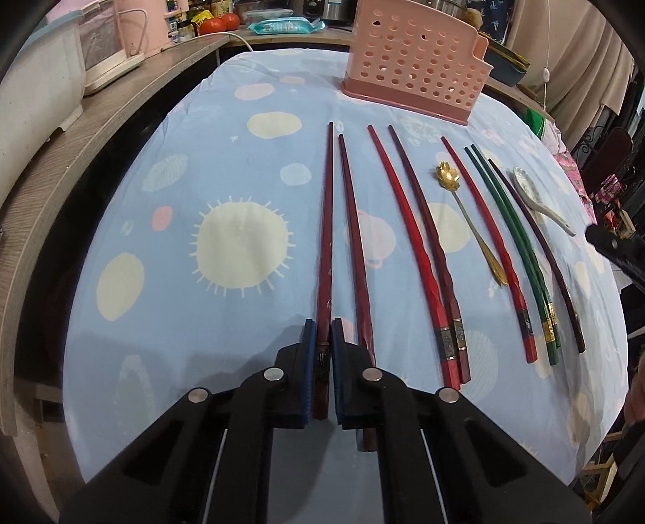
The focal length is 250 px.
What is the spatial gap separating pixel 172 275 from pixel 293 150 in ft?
0.447

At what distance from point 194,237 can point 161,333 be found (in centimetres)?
6.5

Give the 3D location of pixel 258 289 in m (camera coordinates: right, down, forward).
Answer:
(-0.036, 0.015, 0.135)

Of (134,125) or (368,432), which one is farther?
(134,125)

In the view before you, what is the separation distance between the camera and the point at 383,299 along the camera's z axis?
0.457ft

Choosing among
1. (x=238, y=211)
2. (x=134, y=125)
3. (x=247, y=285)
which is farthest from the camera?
(x=134, y=125)

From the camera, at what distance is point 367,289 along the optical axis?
14.0 centimetres

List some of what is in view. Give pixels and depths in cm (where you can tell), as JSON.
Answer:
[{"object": "blue spotted tablecloth", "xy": [241, 133], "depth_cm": 20.0}, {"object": "pink perforated basket", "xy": [410, 65], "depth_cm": 20.9}, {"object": "twin chopstick", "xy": [354, 241], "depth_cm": 15.4}, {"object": "wooden counter", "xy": [81, 161]}]

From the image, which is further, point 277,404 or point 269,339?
point 269,339

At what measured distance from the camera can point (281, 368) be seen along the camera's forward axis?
7.9 centimetres

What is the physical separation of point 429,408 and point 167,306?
14.0cm

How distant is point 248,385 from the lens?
7.0 centimetres

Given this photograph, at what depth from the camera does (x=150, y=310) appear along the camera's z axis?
12.0 centimetres

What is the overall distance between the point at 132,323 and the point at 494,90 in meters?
0.978

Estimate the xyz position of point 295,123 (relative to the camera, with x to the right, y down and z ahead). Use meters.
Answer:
(-0.027, -0.134, 0.213)

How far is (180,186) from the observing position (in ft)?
0.541

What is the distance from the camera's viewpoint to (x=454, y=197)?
7.44 inches

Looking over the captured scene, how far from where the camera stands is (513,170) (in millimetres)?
219
